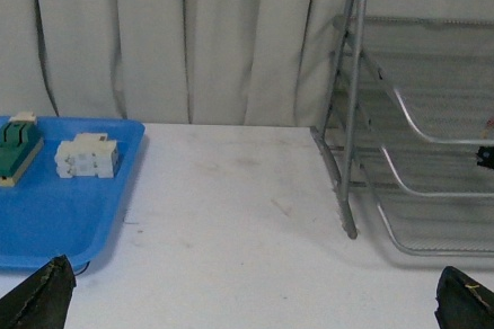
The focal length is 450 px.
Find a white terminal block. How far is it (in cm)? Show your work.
Pixel: (90, 154)
Endpoints: (55, 155), (117, 155)
Span in the image = 117 - 55 = 62 px
Physical span ≈ 8.2 cm
Depth = focal length * physical span / span in the image = 450 * 8.2 / 62 = 59.5 cm
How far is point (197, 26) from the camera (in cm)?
65.9
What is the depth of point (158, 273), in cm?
46.8
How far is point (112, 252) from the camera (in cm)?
49.2
